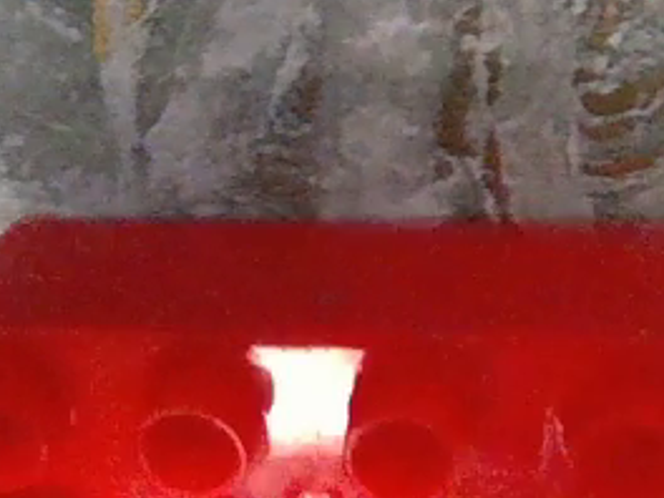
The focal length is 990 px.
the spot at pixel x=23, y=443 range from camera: 8.4 cm
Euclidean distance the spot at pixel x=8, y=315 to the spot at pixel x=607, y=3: 5.6 cm
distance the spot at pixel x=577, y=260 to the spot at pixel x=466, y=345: 1.5 cm
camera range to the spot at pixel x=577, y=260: 8.3 cm
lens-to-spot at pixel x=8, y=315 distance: 8.2 cm
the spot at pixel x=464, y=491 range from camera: 8.2 cm
